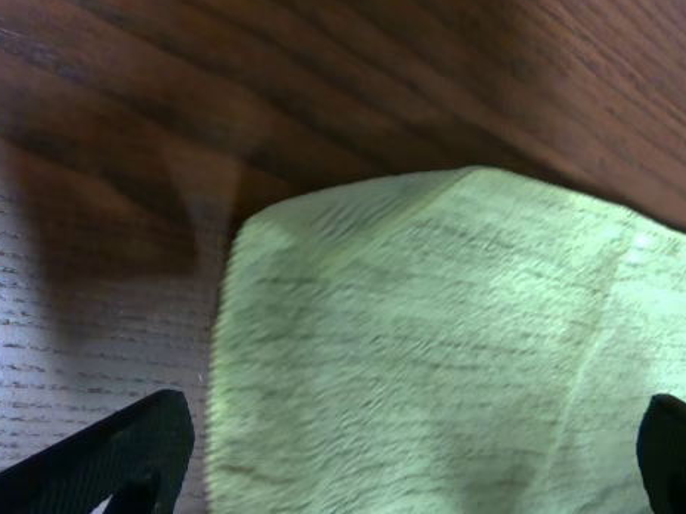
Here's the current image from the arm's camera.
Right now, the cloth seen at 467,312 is seven centimetres from the gripper tips.
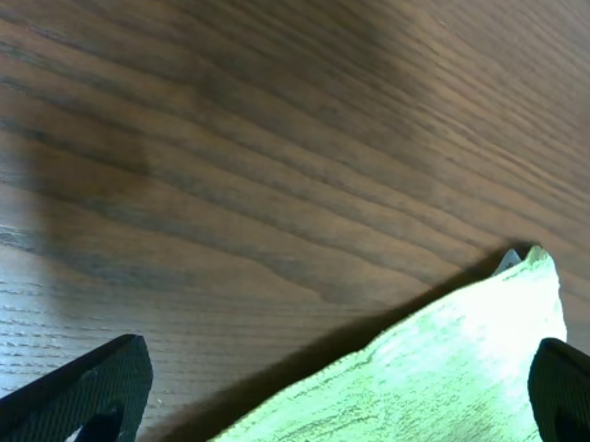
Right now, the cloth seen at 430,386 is fourteen centimetres from the gripper tips.
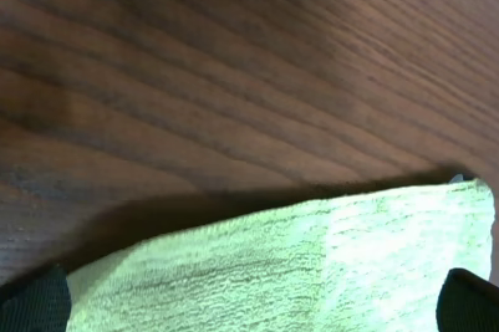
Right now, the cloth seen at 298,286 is nine centimetres from the gripper tips.
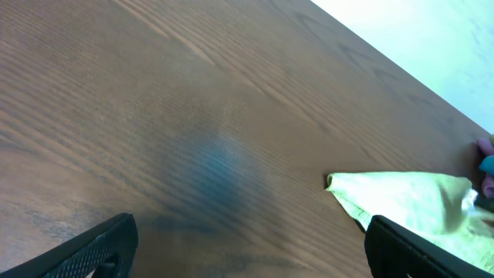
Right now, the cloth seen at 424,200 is thirty-seven centimetres from the gripper tips.
